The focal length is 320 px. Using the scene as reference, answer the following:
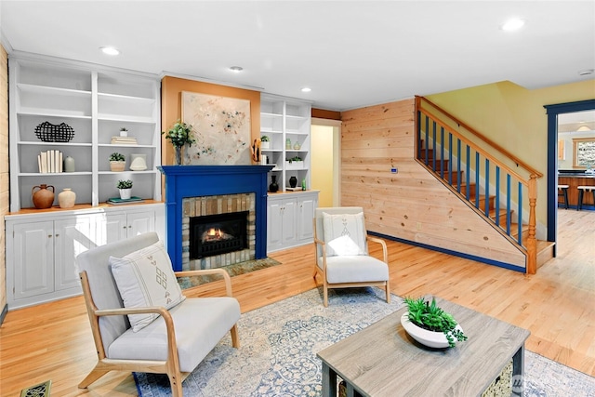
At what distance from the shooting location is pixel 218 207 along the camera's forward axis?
4.34m

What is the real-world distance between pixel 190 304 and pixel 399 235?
169 inches

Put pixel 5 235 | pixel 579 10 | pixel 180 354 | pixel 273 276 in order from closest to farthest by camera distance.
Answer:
pixel 180 354 → pixel 579 10 → pixel 5 235 → pixel 273 276

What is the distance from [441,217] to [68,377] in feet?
15.9

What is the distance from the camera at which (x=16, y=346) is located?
2.51 meters

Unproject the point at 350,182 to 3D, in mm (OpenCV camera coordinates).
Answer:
(1077, -324, 6625)

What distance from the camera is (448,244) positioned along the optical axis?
16.4ft

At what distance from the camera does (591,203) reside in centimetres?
931

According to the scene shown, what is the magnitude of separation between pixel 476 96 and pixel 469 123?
17.8 inches

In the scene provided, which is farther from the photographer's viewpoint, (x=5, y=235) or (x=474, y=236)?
(x=474, y=236)

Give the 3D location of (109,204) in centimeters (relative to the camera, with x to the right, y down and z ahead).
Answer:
(-223, 7, 382)

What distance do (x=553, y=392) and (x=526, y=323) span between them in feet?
3.28

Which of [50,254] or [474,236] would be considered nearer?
[50,254]

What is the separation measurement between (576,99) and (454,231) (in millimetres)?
2421

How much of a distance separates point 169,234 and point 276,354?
2222mm

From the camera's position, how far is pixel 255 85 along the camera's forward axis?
4590 millimetres

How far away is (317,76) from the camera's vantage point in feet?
13.7

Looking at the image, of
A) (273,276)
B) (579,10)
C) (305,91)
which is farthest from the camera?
(305,91)

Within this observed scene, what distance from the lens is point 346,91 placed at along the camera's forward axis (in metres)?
5.03

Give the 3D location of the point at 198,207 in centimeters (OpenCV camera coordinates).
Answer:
(-127, 12, 416)

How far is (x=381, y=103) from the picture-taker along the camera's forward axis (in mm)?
5887

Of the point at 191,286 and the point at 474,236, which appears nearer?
the point at 191,286

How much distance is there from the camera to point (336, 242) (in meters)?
3.55
